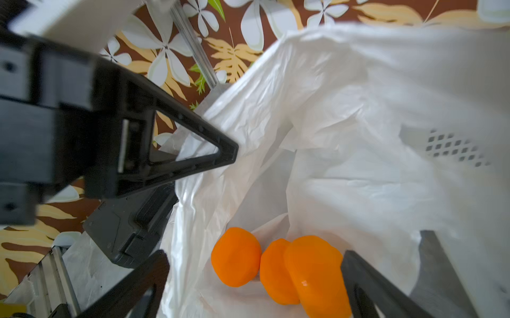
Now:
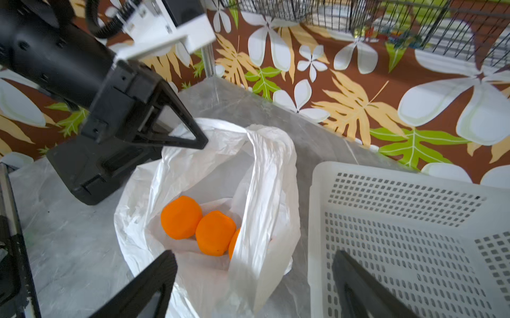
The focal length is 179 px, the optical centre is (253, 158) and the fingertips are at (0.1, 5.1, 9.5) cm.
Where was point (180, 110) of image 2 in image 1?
[176, 109]
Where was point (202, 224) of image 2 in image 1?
[265, 260]
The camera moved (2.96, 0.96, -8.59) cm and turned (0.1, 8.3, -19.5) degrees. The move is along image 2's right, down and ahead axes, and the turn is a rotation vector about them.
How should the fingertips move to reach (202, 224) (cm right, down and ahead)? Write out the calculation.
Match in image 1: (265, 260)
Lens distortion: small
With the camera's turn undone = (265, 260) rotated by (-0.1, -8.3, 19.5) degrees = (204, 256)
Parallax in y = 256 - 224 = 32 px
Pixels from centre = 256 - 158 = 98 px
Depth = (focal length * move down - pixels from centre * move ahead) / parallax = (179 * 0.96 - 98 * (-8.59)) / 32 = (171.84 - (-841.82)) / 32 = 1013.66 / 32 = 31.7 cm
Right of the camera: about -9.0 cm
Down from the camera: about 10.8 cm
Offset = (right, down, depth) - fingertips = (-9.0, 10.8, 31.7) - (0.1, 5.1, 9.5) = (-9.1, 5.7, 22.2) cm
Between the fingers? no
